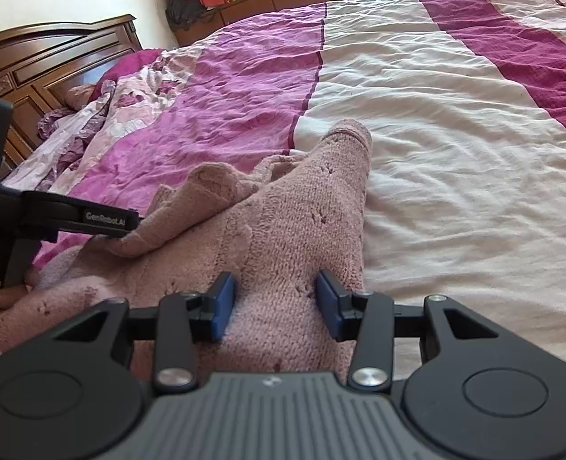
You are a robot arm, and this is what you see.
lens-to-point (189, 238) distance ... 18.1 cm.
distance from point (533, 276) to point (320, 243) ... 11.4 cm.
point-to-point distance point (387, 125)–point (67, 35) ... 169.6 cm.
